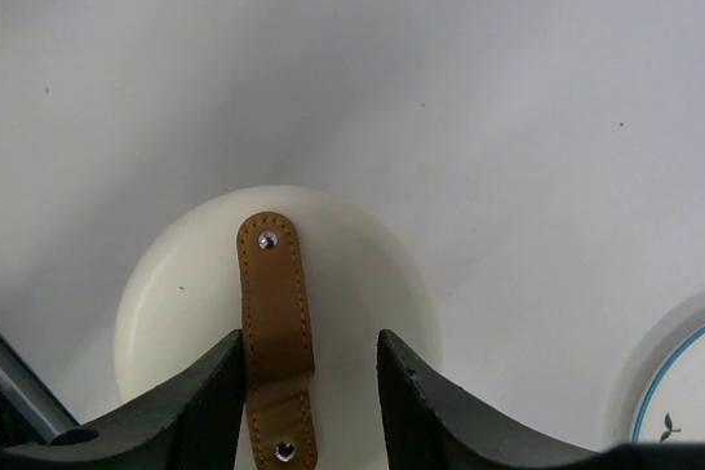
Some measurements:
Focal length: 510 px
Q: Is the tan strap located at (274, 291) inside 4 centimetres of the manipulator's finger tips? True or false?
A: True
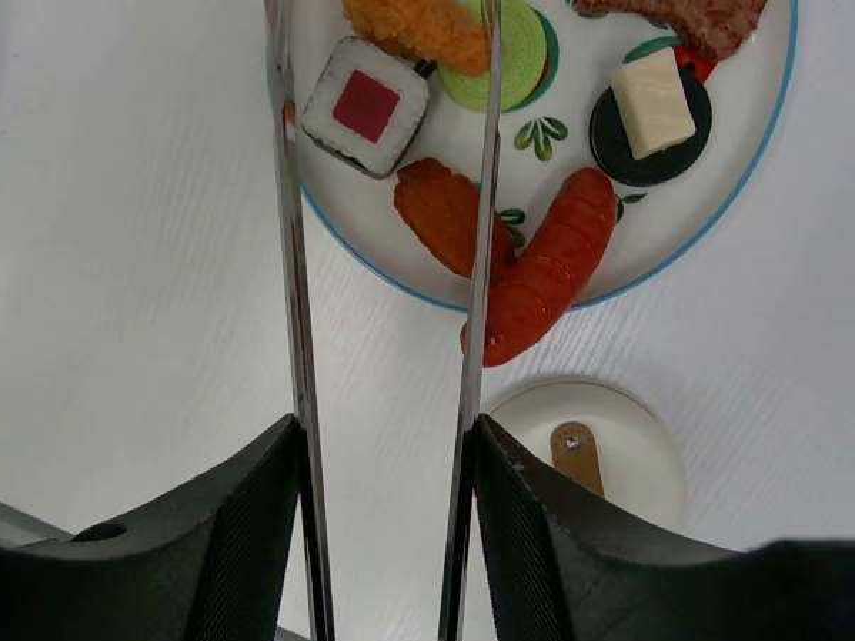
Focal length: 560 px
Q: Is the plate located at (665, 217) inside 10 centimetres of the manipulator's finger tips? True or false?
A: False
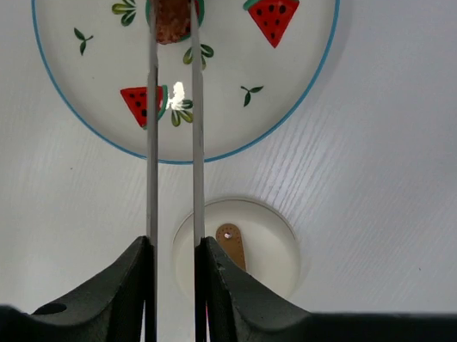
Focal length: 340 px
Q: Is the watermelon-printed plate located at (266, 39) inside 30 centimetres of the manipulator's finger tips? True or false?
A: True
